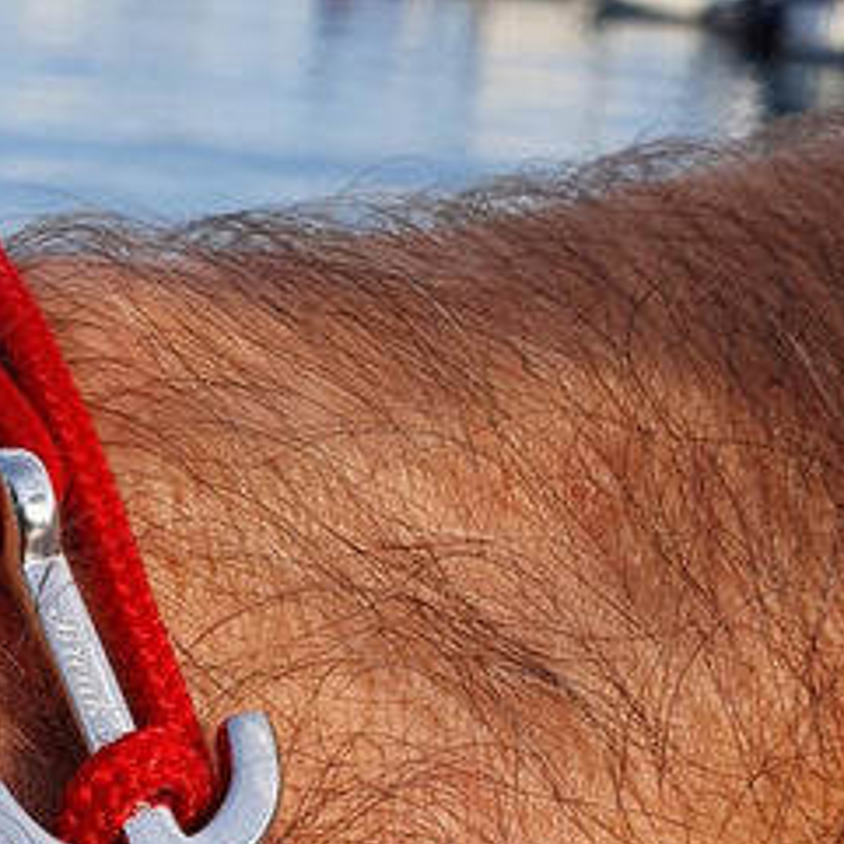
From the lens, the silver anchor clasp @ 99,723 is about 0.20 m away.
